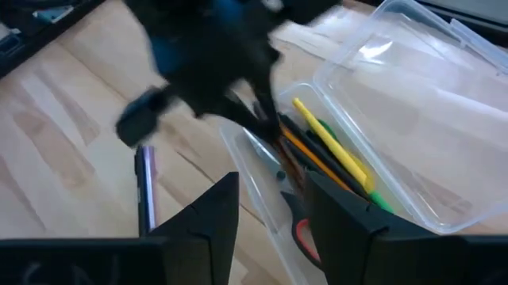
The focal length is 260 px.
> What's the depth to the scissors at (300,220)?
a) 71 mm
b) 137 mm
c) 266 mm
c)
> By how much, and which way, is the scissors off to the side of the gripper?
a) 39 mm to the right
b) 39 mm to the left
a)
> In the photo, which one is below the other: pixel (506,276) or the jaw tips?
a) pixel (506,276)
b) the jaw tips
a)
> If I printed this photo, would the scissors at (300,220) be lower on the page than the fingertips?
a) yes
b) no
a)
